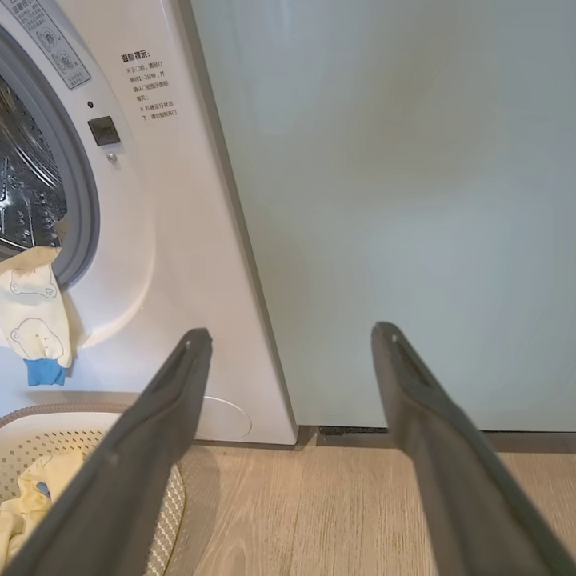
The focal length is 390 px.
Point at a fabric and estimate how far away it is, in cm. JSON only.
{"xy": [18, 281], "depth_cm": 45.6}
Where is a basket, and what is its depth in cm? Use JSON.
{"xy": [54, 429], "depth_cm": 55.6}
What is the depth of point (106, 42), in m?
0.272
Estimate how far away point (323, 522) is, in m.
0.502
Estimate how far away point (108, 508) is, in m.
0.060
